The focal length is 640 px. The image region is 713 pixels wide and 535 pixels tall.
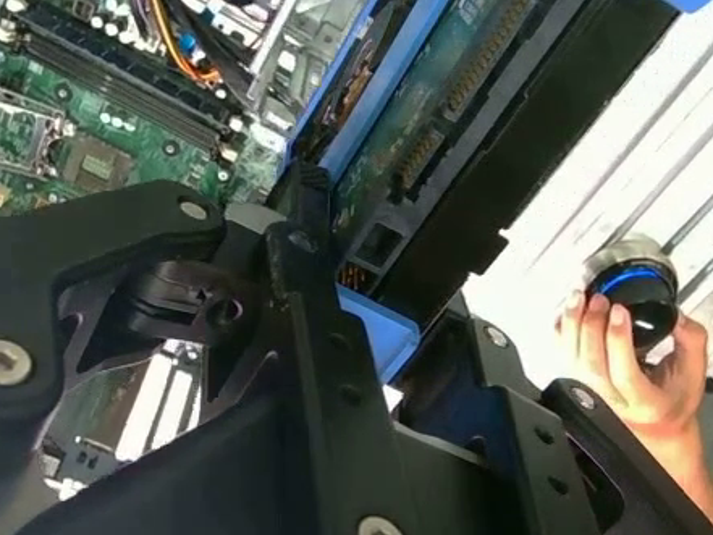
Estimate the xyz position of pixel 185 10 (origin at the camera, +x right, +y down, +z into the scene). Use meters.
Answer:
(-0.089, -0.134, 0.327)

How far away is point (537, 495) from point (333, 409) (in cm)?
2.8

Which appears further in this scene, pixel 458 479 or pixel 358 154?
pixel 358 154

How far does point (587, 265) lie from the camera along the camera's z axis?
487 millimetres

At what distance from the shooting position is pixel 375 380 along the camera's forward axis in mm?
86

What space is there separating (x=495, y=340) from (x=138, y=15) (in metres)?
0.288

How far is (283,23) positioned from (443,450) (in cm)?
21.0

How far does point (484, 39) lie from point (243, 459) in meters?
0.076

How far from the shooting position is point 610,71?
103 mm

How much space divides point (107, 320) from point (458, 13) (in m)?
0.082

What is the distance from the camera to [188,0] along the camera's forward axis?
331 millimetres

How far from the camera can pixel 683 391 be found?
1.605 feet

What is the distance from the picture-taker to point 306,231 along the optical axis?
0.117 m

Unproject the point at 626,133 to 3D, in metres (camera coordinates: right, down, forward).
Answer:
(0.181, -0.090, 0.440)

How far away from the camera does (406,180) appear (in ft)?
0.383

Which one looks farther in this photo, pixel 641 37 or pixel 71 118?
pixel 71 118

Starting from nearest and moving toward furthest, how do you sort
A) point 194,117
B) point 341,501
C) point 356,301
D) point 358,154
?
point 341,501 → point 356,301 → point 358,154 → point 194,117

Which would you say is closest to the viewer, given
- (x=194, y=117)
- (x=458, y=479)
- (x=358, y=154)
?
(x=458, y=479)

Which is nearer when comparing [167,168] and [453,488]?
[453,488]

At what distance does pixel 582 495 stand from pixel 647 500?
0.022m

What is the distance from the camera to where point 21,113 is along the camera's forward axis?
39.9cm

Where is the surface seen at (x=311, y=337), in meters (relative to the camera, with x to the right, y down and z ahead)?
(-0.006, 0.009, 0.088)

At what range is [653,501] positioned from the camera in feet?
0.330
